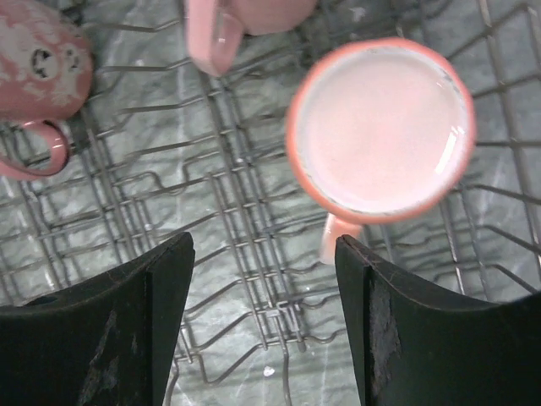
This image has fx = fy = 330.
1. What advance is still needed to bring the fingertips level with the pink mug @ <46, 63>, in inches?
5 in in the pointing direction.
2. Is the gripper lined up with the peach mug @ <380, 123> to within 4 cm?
no
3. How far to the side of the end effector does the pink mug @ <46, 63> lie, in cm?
15 cm left, roughly.
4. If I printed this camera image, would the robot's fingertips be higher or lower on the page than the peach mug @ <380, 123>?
In the camera image, the robot's fingertips appear lower than the peach mug @ <380, 123>.
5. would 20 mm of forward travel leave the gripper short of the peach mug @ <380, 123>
yes
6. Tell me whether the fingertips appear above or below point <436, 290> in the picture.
The fingertips appear above point <436, 290> in the picture.
